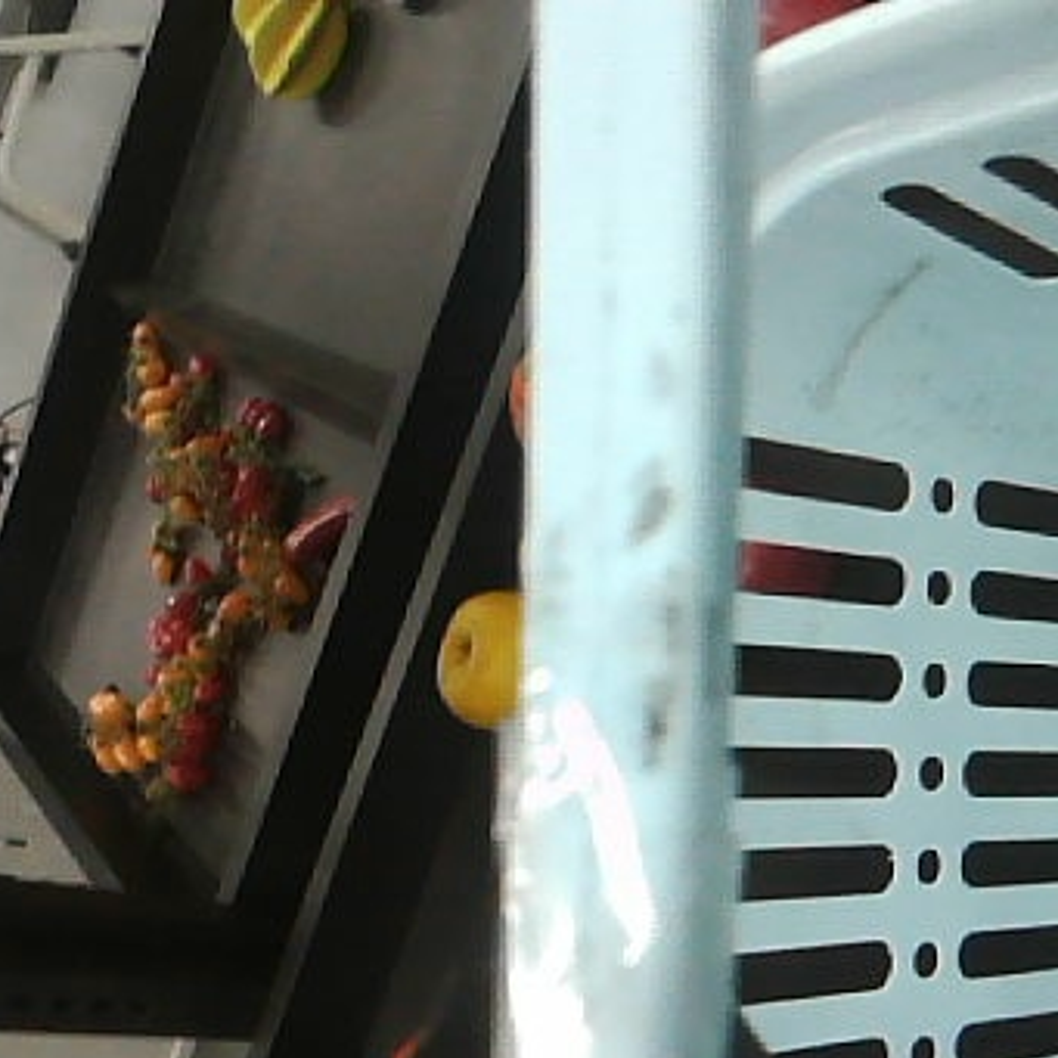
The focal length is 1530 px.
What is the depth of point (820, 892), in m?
0.277
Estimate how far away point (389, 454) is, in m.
1.000
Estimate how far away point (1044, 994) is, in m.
0.300
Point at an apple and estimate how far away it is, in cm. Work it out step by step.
Location: (482, 634)
Endpoints: (479, 594), (479, 727)
Size in the image = 727 - 594 = 133 px
True size ≈ 7.8 cm
Depth = focal length · true size / size in the image = 1530 · 7.8 / 133 = 89.7 cm
